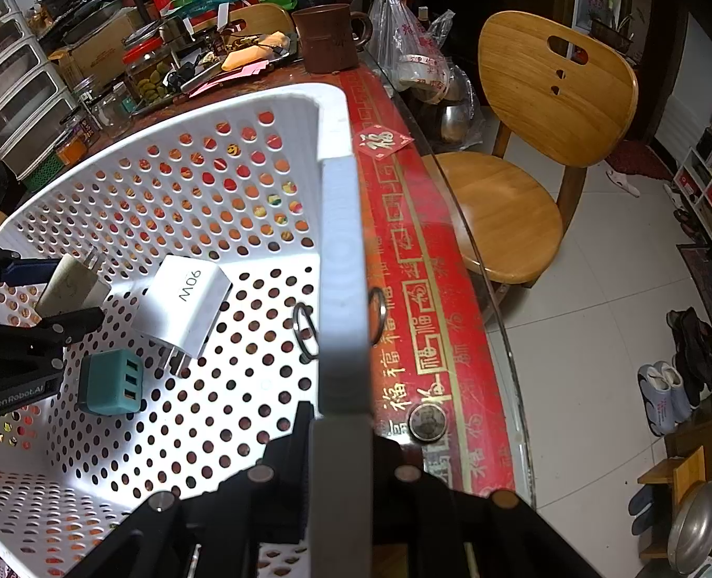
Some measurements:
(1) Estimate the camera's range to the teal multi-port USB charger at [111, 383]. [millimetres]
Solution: ~157 mm
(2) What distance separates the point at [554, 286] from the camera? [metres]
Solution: ~1.034 m
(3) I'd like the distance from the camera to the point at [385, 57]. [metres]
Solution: ~0.610 m
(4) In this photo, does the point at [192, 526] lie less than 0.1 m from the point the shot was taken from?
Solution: yes
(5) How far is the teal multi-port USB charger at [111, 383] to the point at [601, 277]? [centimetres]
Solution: ~147.8 cm
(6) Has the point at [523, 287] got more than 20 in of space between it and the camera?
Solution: yes
